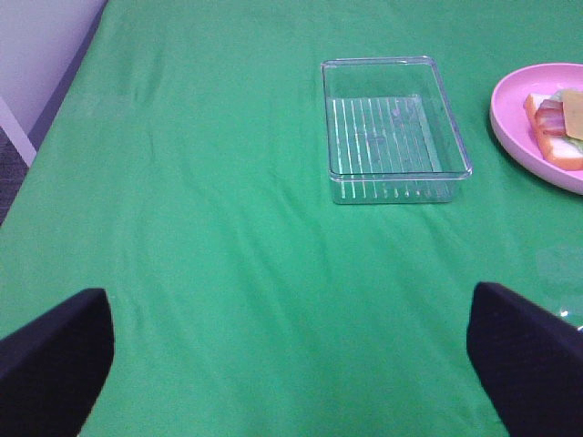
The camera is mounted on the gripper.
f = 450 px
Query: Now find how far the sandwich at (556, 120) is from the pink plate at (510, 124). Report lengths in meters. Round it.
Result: I'd say 0.05 m.
